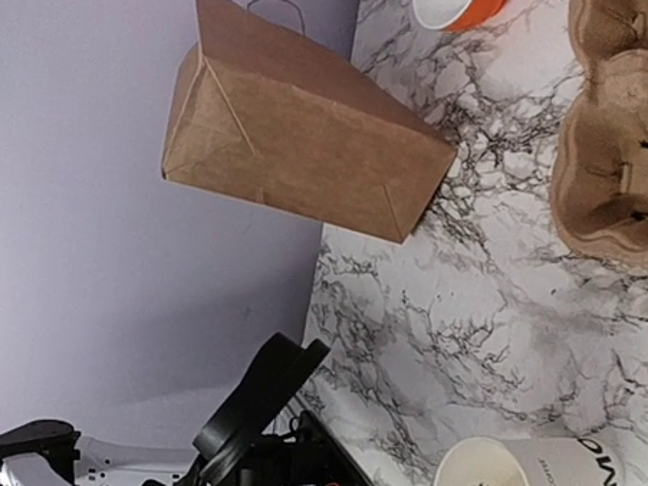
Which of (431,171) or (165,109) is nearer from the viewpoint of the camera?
(431,171)

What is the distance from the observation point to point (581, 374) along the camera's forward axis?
0.313 meters

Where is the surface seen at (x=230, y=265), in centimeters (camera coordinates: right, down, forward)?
(-14.7, 3.5, 77.1)

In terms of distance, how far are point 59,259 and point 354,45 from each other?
0.550 meters

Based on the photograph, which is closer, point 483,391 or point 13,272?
point 483,391

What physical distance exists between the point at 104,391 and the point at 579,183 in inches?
28.76

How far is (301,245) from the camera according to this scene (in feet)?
2.653

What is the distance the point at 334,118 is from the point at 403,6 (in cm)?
28.6

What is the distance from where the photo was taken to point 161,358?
0.751 metres

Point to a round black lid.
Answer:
[259,393]

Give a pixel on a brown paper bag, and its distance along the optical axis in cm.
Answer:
(296, 134), 42.2 cm

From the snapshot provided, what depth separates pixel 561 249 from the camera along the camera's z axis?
13.66 inches

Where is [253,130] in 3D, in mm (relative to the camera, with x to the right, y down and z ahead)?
(-59, -96, 410)

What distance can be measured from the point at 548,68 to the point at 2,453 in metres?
0.652

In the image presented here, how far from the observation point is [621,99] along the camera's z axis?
24.9 centimetres

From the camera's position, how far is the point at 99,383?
2.351ft

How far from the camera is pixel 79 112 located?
0.646 metres

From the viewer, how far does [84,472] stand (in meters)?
0.493

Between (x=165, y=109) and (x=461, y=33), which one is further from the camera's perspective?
(x=165, y=109)
